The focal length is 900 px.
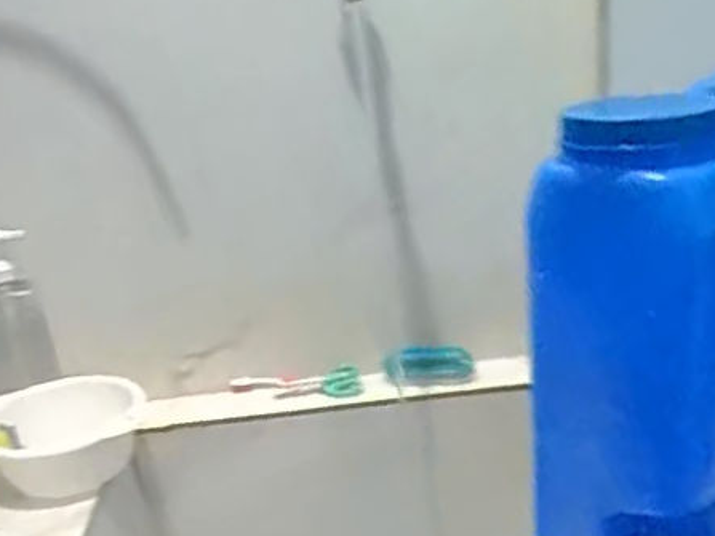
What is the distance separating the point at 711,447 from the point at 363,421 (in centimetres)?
56.5

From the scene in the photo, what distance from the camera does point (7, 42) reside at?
44.36 inches

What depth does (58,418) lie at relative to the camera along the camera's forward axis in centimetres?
106.0

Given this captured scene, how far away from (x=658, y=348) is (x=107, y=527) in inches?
24.24

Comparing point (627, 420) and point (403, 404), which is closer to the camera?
point (627, 420)

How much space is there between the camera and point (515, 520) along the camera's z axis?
1212 mm

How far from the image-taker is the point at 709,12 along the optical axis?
3.669 feet

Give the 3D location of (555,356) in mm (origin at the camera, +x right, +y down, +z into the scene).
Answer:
(166, 74, 757)

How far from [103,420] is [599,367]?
590 millimetres

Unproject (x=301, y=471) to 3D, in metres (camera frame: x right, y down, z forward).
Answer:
(-0.075, 0.273, 1.194)

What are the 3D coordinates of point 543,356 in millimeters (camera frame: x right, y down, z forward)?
(157, 75, 764)

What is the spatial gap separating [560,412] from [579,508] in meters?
0.086

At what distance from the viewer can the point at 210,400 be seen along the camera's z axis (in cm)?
123.5

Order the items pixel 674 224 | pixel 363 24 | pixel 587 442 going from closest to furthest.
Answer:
pixel 674 224
pixel 587 442
pixel 363 24

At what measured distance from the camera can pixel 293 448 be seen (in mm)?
1191

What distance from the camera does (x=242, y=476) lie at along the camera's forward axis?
3.871 ft

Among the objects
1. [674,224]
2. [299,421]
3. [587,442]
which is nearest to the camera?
[674,224]

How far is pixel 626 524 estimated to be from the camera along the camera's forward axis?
74.5 cm

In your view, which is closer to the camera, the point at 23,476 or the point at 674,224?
the point at 674,224

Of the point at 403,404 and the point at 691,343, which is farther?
the point at 403,404

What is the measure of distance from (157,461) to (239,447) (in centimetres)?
11.0

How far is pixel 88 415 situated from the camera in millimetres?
1061

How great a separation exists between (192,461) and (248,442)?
78 mm
